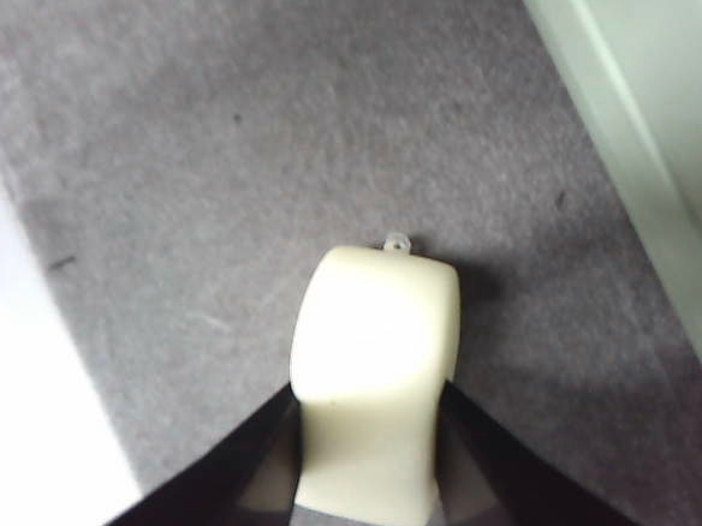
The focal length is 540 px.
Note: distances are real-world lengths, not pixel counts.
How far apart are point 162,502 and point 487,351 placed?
0.299ft

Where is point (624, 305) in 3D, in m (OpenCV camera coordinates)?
(0.069, 0.011, 0.136)

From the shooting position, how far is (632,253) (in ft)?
0.444

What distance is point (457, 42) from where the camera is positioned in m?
0.142

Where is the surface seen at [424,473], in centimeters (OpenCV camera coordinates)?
(1.5, 4.2, 10.7)

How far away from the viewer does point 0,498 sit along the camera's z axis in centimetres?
16.6

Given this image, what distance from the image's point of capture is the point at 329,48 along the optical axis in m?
0.148

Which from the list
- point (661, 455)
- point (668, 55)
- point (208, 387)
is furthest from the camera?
point (208, 387)

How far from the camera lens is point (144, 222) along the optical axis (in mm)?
158

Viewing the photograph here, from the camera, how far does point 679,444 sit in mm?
134

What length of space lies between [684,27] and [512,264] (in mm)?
70

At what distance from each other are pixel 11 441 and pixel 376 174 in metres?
0.135

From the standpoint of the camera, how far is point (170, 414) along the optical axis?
0.157 metres

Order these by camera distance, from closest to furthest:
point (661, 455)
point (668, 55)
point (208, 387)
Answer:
1. point (668, 55)
2. point (661, 455)
3. point (208, 387)

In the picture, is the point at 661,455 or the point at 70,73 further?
the point at 70,73

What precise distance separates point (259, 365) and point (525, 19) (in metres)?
0.116

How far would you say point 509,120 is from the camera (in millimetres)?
140

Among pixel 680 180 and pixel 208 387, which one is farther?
pixel 208 387

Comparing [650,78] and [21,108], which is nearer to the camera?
[650,78]

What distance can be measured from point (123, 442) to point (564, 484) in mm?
128

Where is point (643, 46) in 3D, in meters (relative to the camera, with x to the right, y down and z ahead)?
(0.045, -0.034, 0.083)

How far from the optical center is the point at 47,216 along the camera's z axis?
6.41 inches

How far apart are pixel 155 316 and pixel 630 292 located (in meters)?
0.128
